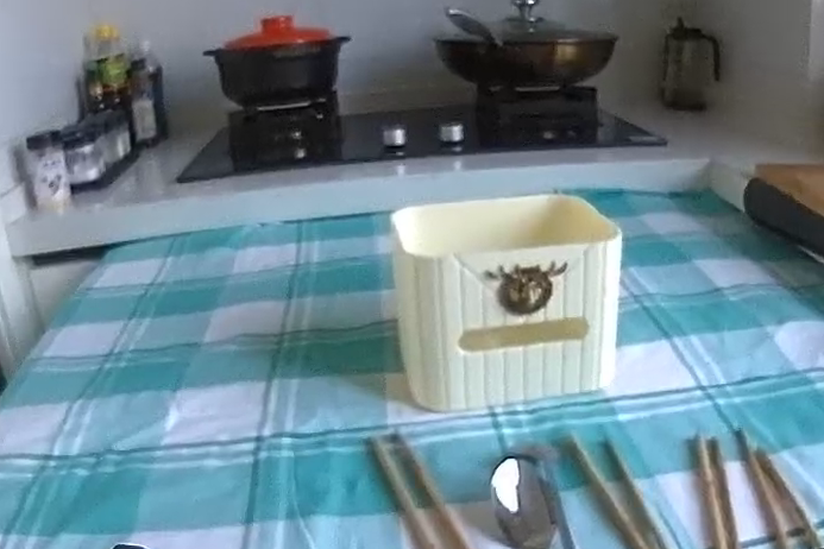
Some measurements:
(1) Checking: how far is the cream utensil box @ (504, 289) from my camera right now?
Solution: 51.0 cm.
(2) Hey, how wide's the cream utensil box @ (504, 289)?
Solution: 16.1 cm.
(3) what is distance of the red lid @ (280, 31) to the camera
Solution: 109.6 cm.
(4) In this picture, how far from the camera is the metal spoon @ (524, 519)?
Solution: 41.6 cm.
